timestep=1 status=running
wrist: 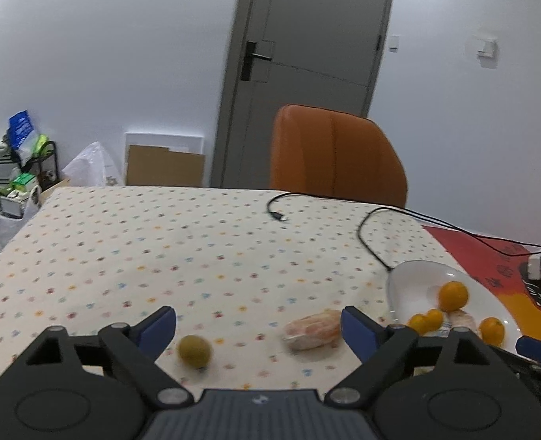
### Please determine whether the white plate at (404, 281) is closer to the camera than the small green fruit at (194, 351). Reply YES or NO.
NO

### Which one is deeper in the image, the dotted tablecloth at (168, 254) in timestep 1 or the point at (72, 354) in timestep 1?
dotted tablecloth at (168, 254) in timestep 1

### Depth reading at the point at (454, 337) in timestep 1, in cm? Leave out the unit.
8.1

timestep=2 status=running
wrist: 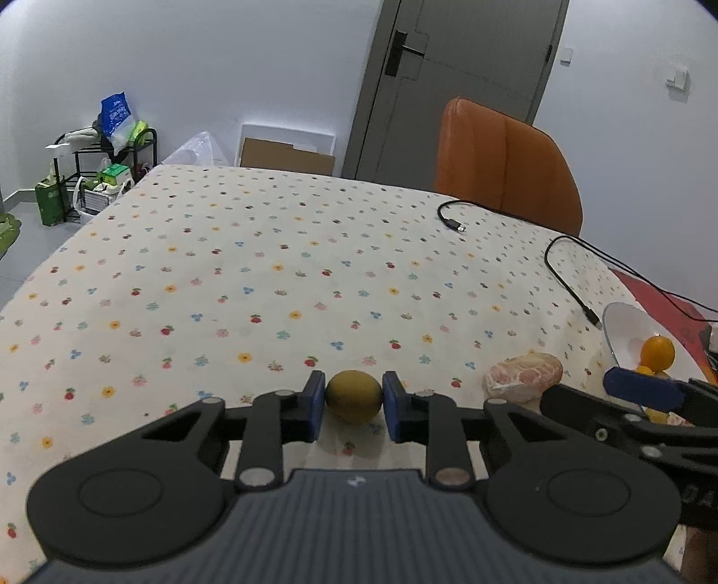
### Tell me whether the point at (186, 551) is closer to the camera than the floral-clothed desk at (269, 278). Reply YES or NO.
YES

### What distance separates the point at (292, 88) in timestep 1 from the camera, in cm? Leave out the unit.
157.3

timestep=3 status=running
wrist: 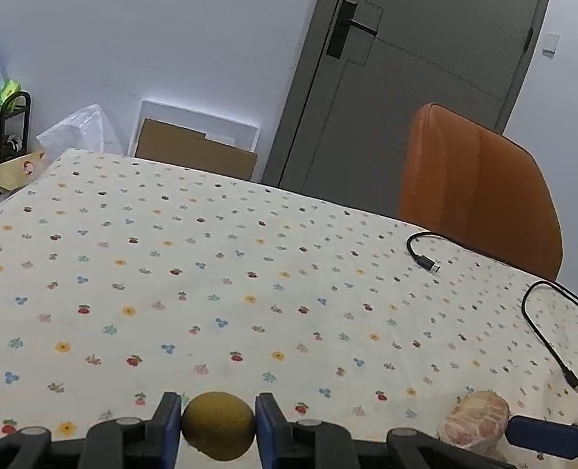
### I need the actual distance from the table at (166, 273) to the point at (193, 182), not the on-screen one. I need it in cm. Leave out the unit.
17.6

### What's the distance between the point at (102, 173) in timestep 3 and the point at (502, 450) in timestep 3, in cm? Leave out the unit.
40.8

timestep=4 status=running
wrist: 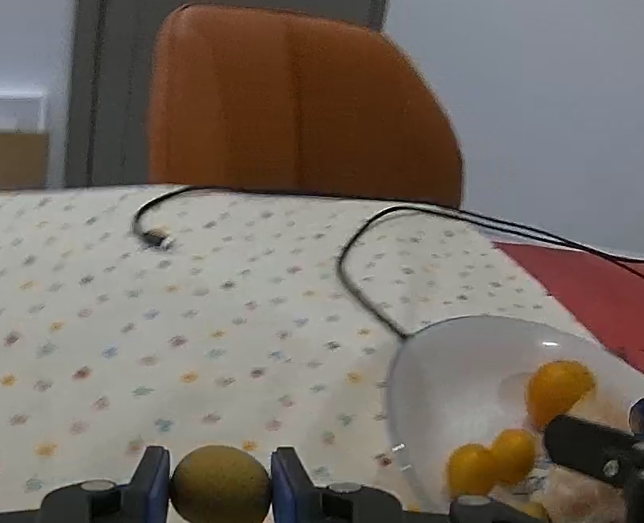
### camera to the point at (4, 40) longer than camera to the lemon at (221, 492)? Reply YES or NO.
YES

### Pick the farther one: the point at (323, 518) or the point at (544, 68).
point at (544, 68)

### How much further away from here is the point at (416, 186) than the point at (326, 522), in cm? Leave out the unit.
68.9

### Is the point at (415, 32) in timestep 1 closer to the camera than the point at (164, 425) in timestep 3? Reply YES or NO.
NO

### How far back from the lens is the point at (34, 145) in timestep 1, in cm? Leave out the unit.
125.9

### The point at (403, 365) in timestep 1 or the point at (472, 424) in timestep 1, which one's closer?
point at (472, 424) in timestep 1

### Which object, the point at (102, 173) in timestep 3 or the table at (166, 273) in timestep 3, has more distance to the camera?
point at (102, 173) in timestep 3

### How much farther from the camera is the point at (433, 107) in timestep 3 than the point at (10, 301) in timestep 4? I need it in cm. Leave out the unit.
31.7

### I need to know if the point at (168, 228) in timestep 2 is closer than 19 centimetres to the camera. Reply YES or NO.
NO

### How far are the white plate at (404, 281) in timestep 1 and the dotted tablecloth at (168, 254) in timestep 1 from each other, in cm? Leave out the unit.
28.6

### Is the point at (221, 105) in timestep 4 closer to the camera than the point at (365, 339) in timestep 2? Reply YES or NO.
NO

